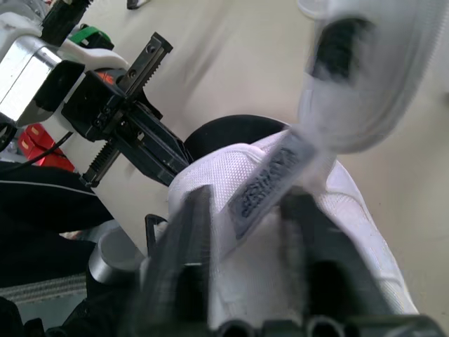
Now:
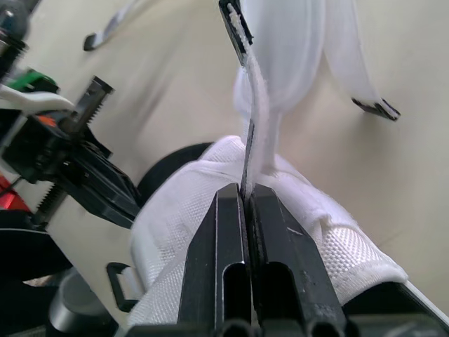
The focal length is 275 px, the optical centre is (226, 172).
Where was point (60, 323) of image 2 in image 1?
[99, 274]
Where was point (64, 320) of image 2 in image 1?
[103, 272]
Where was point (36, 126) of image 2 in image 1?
[95, 83]
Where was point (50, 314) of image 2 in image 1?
[90, 265]
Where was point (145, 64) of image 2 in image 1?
[195, 24]
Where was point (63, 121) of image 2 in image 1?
[120, 80]
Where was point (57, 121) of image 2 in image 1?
[115, 79]
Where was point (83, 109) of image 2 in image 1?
[142, 67]
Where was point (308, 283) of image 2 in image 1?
on the gripper
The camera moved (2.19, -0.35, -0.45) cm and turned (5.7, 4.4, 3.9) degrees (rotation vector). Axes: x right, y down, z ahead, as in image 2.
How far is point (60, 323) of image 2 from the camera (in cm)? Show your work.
Match in image 1: (99, 274)
Lens distortion: small
Without the rotation = (99, 274) rotated by (-5.7, -4.4, -3.9) degrees = (75, 321)
Parallax in x = 75 - 60 = 15 px
Pixels from centre = 75 - 226 = -151 px
Depth = (focal length × move right - pixels from centre × move ahead) / parallax = (275 × 2.19 - (-151) × (-0.45)) / 15 = (602.25 - 67.95) / 15 = 534.3 / 15 = 35.6 cm
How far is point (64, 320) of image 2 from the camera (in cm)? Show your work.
Match in image 1: (103, 272)
Lens distortion: small
Without the rotation = (103, 272) rotated by (-5.7, -4.4, -3.9) degrees = (79, 319)
Parallax in x = 79 - 64 = 15 px
Pixels from centre = 79 - 226 = -147 px
Depth = (focal length × move right - pixels from centre × move ahead) / parallax = (275 × 2.19 - (-147) × (-0.45)) / 15 = (602.25 - 66.15) / 15 = 536.1 / 15 = 35.7 cm
